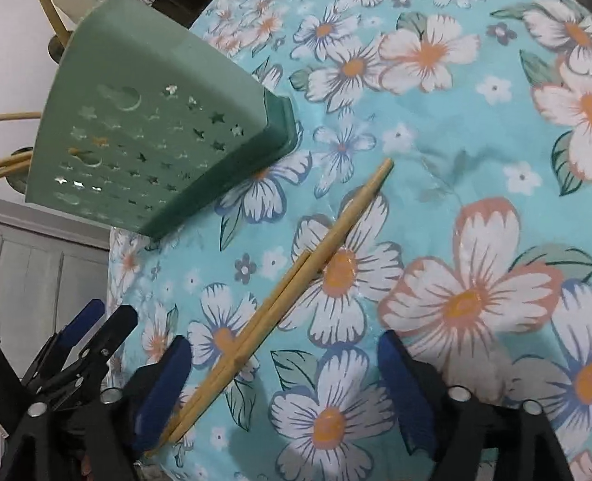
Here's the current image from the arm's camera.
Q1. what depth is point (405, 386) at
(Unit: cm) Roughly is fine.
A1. Around 8 cm.

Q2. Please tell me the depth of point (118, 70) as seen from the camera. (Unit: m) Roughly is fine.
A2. I'd estimate 0.10 m.

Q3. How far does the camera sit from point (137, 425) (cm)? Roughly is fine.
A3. Its depth is about 5 cm.

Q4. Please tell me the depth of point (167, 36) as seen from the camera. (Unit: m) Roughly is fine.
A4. It's 0.11 m away.

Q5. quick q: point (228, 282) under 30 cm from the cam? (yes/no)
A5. yes

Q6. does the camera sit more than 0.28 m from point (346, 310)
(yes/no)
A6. no

